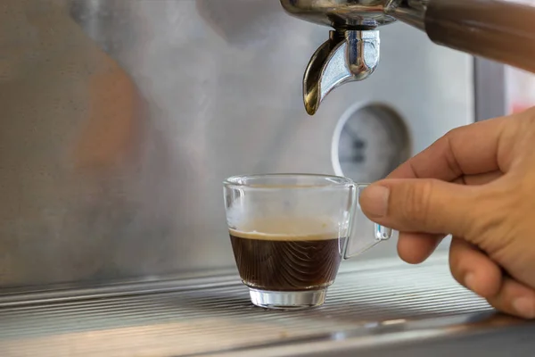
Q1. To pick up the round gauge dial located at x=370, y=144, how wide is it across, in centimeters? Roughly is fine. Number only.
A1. 5

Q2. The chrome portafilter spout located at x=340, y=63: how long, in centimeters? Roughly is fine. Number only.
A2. 5

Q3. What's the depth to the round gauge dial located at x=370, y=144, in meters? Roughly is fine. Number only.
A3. 0.63

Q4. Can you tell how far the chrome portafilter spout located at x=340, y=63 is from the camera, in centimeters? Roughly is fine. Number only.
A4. 55

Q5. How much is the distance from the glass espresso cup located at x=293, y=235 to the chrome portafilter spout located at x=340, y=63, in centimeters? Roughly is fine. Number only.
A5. 10

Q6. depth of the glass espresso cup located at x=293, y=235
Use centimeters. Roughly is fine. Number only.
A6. 51

